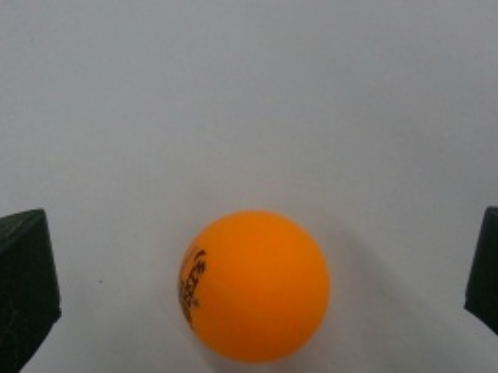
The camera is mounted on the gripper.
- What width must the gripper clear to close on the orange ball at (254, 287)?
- Approximately 3.8 cm
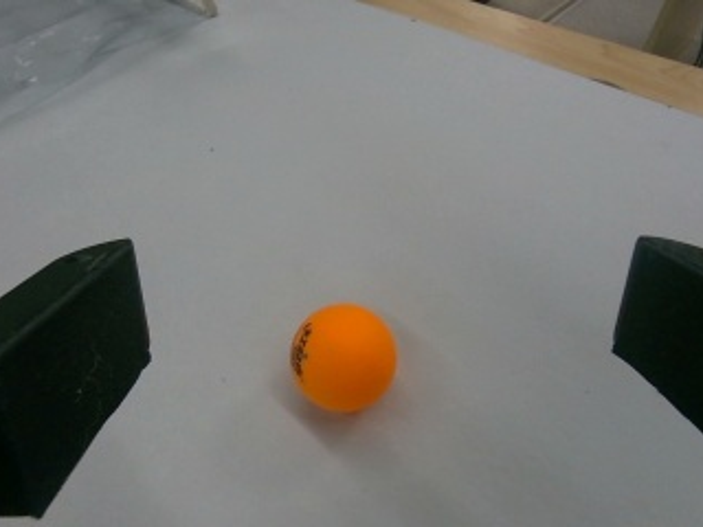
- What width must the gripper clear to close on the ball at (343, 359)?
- Approximately 3.8 cm
